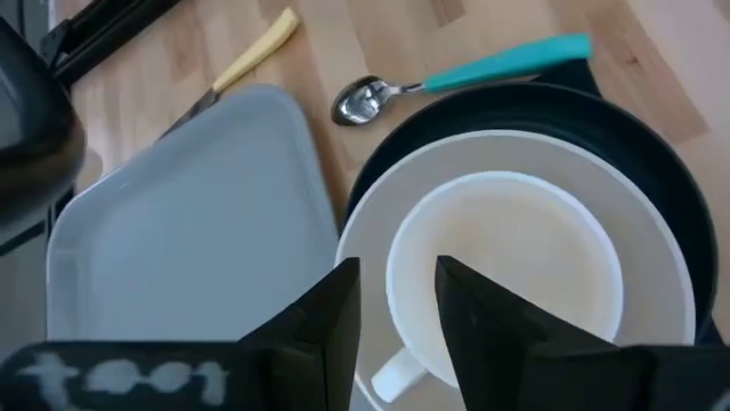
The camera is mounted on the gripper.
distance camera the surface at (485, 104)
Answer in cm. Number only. 23.9
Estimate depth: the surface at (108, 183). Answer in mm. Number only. 391
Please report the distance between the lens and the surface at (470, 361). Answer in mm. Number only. 80
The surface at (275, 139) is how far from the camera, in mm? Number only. 331
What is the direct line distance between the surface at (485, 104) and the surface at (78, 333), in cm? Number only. 46.0
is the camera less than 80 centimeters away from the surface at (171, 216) Yes.
